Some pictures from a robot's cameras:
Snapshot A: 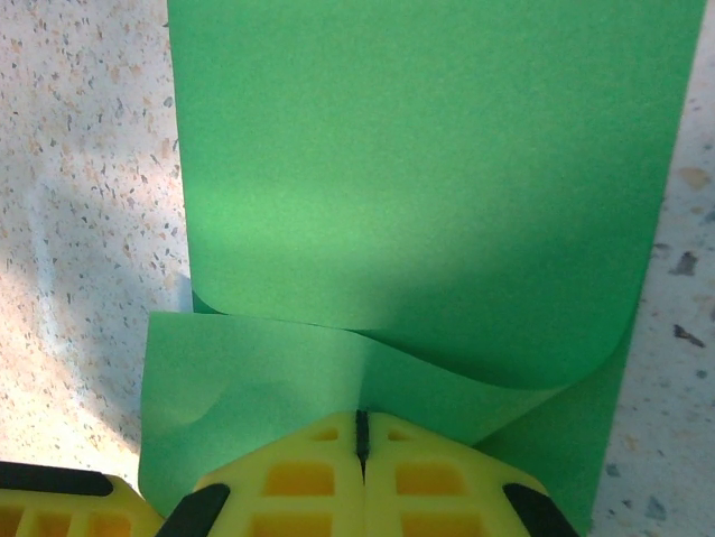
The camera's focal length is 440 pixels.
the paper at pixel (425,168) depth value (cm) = 7.6
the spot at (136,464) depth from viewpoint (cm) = 15.7
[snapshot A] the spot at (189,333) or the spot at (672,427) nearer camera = spot at (672,427)
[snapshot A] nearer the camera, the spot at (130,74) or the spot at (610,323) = spot at (610,323)
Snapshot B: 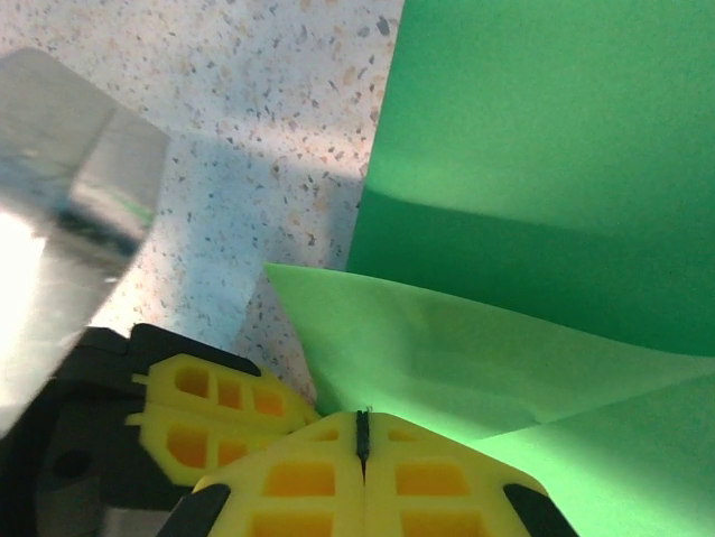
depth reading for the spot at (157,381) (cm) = 10.8
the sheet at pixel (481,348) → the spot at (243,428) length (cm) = 6.4
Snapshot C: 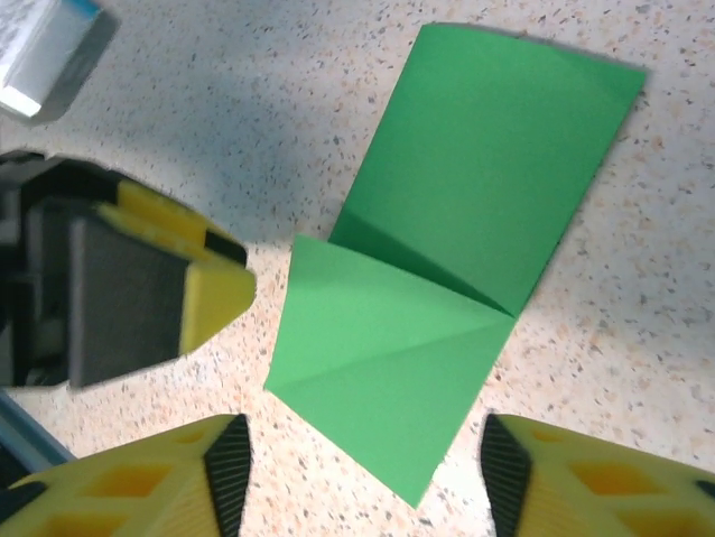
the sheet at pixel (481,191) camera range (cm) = 18.8
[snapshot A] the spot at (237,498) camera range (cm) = 6.0
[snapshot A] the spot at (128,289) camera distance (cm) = 13.4
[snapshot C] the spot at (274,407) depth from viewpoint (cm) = 23.4
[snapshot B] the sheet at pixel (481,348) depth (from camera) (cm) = 10.5
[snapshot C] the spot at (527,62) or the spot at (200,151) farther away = spot at (200,151)
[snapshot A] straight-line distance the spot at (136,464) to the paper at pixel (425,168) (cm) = 15.1
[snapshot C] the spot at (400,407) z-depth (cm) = 19.9
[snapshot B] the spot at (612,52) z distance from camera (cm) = 8.6
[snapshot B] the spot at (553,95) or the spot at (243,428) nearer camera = spot at (553,95)
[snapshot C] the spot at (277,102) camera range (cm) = 25.0
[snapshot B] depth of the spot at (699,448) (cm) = 8.6
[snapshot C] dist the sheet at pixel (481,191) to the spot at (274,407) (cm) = 15.2
